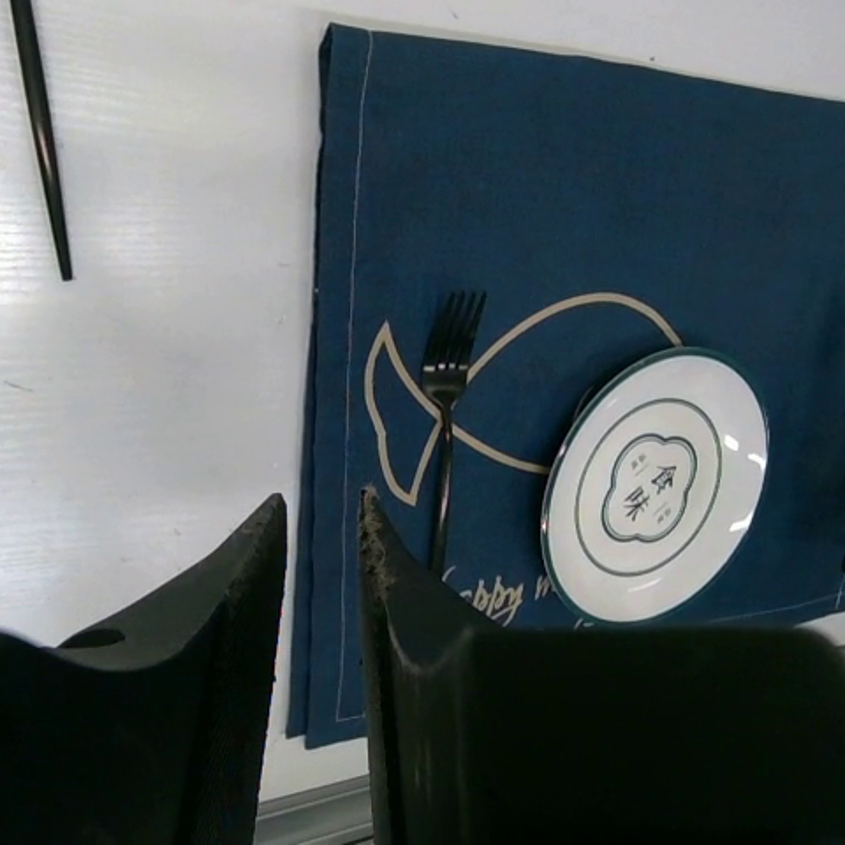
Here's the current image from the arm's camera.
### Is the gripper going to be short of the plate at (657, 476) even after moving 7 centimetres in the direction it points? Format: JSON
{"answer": true}

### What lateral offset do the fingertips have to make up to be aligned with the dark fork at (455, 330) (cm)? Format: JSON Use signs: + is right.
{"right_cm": 6.0}

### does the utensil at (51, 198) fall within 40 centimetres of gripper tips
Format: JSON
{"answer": true}

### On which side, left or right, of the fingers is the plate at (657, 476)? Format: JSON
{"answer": "right"}

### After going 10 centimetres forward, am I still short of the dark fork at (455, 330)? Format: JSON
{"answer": true}

